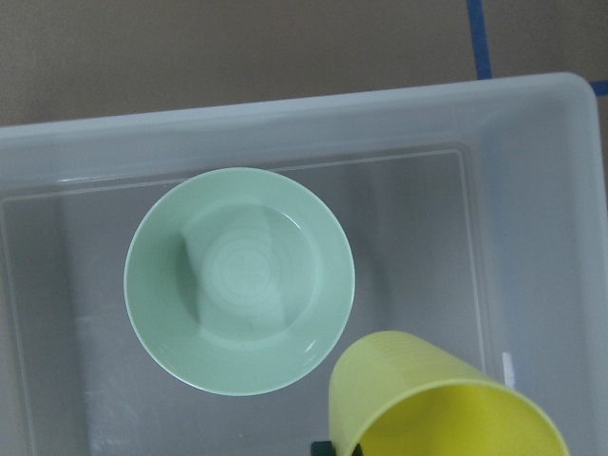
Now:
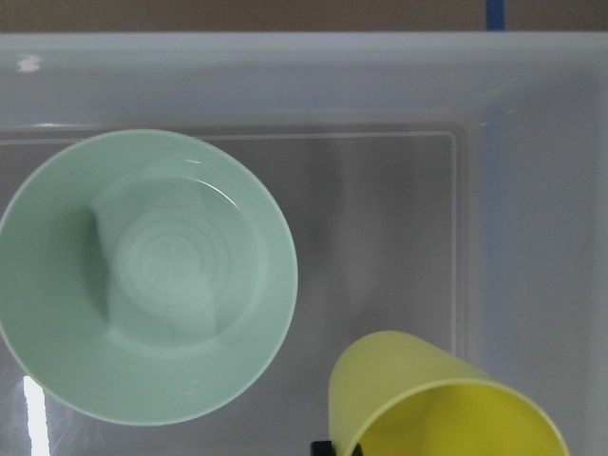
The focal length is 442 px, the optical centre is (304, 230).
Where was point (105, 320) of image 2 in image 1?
[198, 321]
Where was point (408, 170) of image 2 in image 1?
[427, 182]
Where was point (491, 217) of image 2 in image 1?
[497, 214]
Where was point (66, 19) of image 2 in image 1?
[153, 89]
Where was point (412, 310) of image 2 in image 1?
[441, 295]
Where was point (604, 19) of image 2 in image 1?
[569, 51]
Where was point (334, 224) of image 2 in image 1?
[372, 230]
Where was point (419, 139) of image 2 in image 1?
[433, 157]
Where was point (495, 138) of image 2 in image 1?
[493, 151]
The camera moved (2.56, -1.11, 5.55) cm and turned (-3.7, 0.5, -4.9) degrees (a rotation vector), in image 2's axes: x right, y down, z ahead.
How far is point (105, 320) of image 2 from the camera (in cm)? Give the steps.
In image 1: (198, 321)
Lens distortion: small
Without the rotation = (198, 321) rotated by (3.7, -0.5, 4.9) degrees = (189, 282)
Disparity in x = 189 - 105 = 84 px
Pixels from centre = 189 - 304 = -115 px
Depth = (focal length * move right - pixels from centre * move ahead) / disparity = (442 * 2.56 - (-115) * 5.55) / 84 = (1131.52 - (-638.25)) / 84 = 1769.77 / 84 = 21.1 cm
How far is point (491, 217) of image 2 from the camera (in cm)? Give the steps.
In image 1: (497, 214)
Lens distortion: small
Without the rotation = (497, 214) rotated by (3.7, -0.5, 4.9) degrees = (495, 202)
Disparity in y = 202 - 217 = -15 px
Pixels from centre = 202 - 230 = -28 px
Depth = (focal length * move down - pixels from centre * move ahead) / disparity = (442 * (-1.11) - (-28) * 5.55) / (-15) = (-490.62 - (-155.4)) / (-15) = -335.22 / (-15) = 22.3 cm
